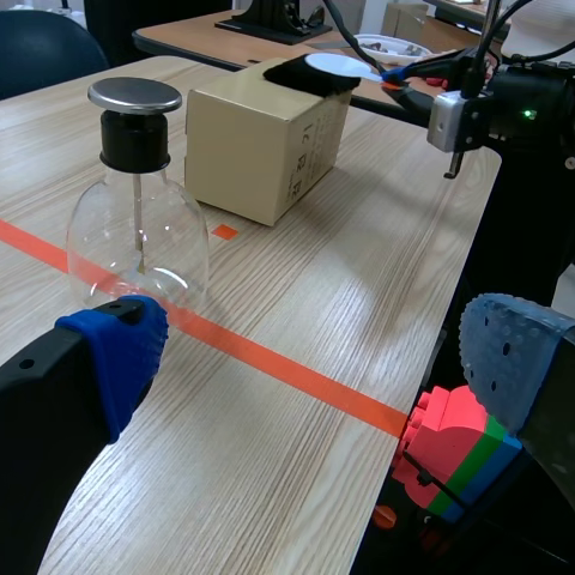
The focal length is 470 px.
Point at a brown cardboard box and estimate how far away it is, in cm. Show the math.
Location: (264, 138)
Edge pixels: (232, 211), (276, 85)
Span in pixels = sqrt((276 - 232)**2 + (211 - 85)**2) = 133 px
True span ~ 12.1 cm
Depth = focal length * true span / span in pixels = 470 * 12.1 / 133 = 42.8 cm
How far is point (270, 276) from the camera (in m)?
0.396
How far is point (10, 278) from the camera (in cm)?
35.7
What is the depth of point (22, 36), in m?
0.661
